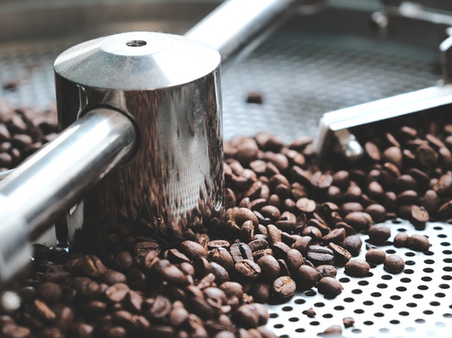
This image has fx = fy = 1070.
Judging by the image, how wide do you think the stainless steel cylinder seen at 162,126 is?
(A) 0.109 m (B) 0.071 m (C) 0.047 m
B
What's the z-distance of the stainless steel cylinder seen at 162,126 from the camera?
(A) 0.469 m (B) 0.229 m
A
